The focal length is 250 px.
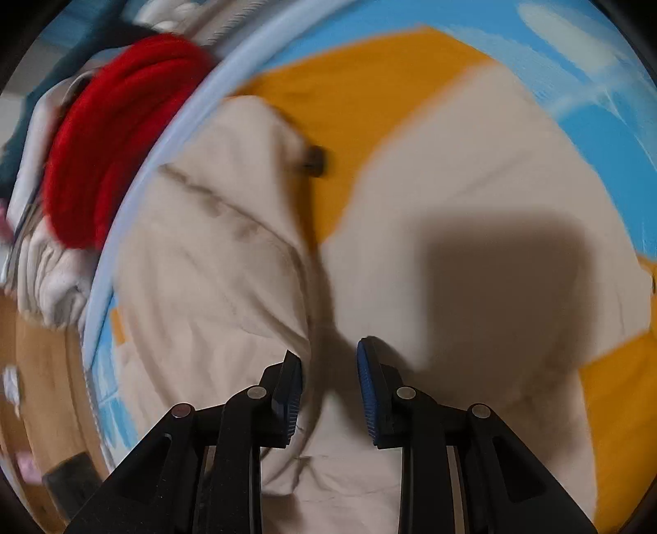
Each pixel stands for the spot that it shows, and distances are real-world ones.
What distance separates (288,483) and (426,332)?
138 millimetres

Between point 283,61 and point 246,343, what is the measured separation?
31.4 centimetres

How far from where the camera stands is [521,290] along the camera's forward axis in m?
0.09

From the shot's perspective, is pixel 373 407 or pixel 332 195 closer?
pixel 373 407

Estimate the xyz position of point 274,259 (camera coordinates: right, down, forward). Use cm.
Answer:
(-3.0, -1.0, 13.8)

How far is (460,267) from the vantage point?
0.10 metres

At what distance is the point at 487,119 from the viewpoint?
3.95 inches

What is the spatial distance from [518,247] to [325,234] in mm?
102

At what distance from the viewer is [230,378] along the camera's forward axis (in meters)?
0.16

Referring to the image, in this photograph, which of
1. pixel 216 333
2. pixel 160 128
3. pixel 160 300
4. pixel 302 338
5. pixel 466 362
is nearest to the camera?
pixel 466 362

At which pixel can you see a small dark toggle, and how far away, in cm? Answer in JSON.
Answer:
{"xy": [315, 161], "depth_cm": 14.9}

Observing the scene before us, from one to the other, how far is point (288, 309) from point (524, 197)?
13.4 centimetres

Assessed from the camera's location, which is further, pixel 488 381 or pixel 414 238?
pixel 414 238

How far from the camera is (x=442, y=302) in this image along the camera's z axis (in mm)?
107

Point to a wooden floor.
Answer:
[45,370]

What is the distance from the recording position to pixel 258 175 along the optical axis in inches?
5.93

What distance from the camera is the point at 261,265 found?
13.8 cm

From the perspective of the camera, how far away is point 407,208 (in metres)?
0.12

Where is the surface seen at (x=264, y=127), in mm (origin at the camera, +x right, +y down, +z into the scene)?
(-46, -107, 153)
